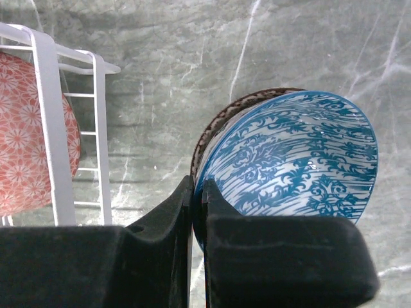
Estimate depth: the point at (98, 96). Reply in plain English. Answer: I'd estimate 166 millimeters.
Which is the far one, the blue-patterned bowl at (295, 160) or the rack at (47, 116)? Reply in plain English. Answer: the blue-patterned bowl
Need depth of the point at (218, 91) from the camera. Reply in plain English. Answer: Its depth is about 213 millimeters.
From this vantage point, how far off is the point at (69, 90)? Reply in plain English. Answer: Approximately 216 millimeters.
How far away from the viewer does the point at (316, 68) sit? Reply in plain English. Answer: It's about 207 millimeters away.
